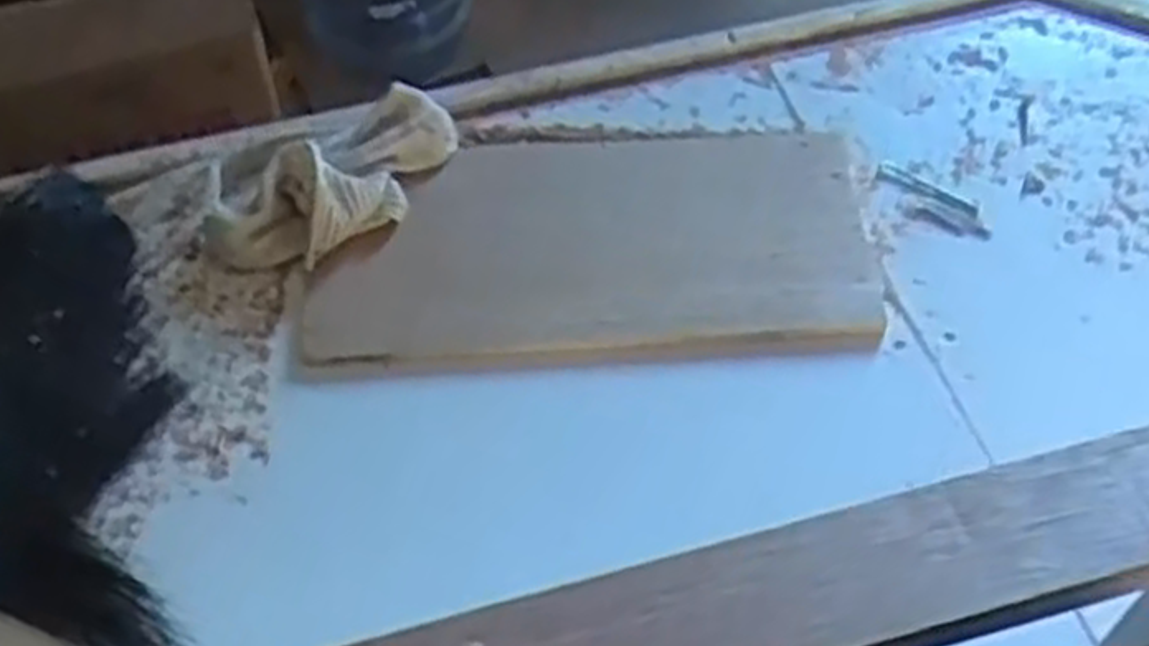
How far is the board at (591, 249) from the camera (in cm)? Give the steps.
Edges: (303, 294), (879, 264)
Actual size ≈ 37.4 cm
Size in the image = √((879 − 303)² + (294 − 264)²) = 577 px
Focal length ≈ 1300 px
Depth = focal length × actual size / size in the image = 1300 × 37.4 / 577 = 84.3 cm
